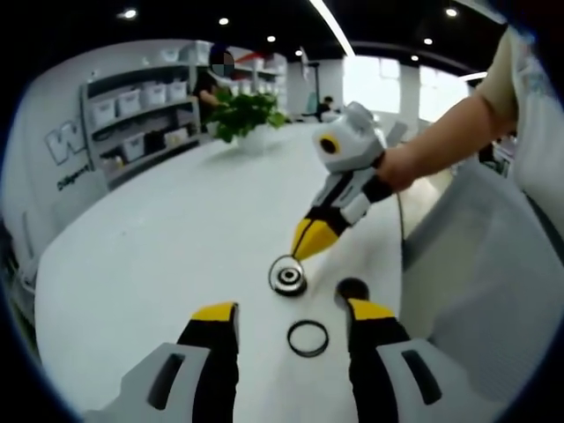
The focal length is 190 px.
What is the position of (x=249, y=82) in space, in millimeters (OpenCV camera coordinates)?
(-697, -2444, 2730)

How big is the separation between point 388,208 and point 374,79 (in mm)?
5024

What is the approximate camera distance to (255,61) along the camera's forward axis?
2.423m

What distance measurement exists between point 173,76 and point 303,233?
288.3cm

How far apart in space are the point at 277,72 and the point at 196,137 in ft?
8.130

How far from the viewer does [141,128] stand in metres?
1.693

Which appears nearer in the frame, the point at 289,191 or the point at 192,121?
the point at 289,191

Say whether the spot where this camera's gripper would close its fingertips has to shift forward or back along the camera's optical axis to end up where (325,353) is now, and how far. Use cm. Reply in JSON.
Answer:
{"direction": "forward", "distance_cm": 4.2}

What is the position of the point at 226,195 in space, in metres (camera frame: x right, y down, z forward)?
(-0.163, -0.056, 0.473)

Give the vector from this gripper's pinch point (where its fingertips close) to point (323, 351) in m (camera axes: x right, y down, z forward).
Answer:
(0.035, 0.085, 0.045)

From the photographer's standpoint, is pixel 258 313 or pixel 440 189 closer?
pixel 258 313

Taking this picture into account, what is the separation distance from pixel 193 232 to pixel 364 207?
1.043 feet

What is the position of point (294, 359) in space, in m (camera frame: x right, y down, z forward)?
(0.007, 0.150, 0.155)

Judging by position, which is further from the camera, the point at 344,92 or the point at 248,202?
the point at 344,92

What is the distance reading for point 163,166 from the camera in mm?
836

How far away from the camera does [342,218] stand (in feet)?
0.629

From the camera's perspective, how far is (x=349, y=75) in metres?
3.626

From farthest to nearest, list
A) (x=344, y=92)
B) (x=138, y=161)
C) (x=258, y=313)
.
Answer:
(x=344, y=92)
(x=138, y=161)
(x=258, y=313)

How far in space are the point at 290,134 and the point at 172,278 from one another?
1137mm

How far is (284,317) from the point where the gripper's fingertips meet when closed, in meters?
0.105

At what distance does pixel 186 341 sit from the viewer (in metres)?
0.060

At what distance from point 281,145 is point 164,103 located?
1704mm

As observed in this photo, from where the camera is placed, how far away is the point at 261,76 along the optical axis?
2.991 metres

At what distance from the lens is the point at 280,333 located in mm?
183

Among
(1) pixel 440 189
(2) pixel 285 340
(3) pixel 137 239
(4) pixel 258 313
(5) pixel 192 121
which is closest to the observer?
(2) pixel 285 340

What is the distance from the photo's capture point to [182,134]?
6.595 feet

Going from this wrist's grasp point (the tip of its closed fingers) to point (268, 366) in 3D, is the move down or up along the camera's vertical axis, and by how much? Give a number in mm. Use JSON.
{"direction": "down", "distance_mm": 98}
